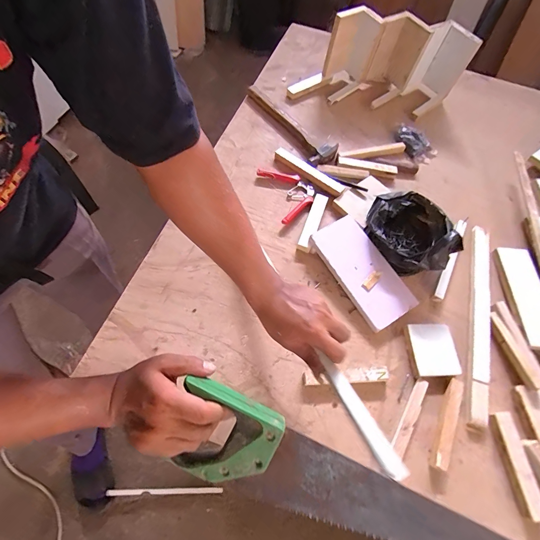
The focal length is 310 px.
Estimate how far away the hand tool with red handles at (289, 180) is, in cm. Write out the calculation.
Edges: (259, 169), (288, 225)
Actual size ≈ 14.2 cm
Size in pixels = sqrt((288 - 259)^2 + (225 - 169)^2) = 63 px
Depth = focal length * actual size / size in pixels = 310 * 14.2 / 63 = 69.9 cm
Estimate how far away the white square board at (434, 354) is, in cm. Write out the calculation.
Edges: (407, 325), (461, 373)
Actual size ≈ 12.9 cm
Size in pixels = sqrt((461 - 407)^2 + (373 - 325)^2) = 72 px
Depth = focal length * actual size / size in pixels = 310 * 12.9 / 72 = 55.5 cm
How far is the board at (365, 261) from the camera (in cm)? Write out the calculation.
Edges: (328, 225), (397, 319)
Actual size ≈ 22.8 cm
Size in pixels = sqrt((397 - 328)^2 + (319 - 225)^2) = 117 px
Depth = focal length * actual size / size in pixels = 310 * 22.8 / 117 = 60.4 cm
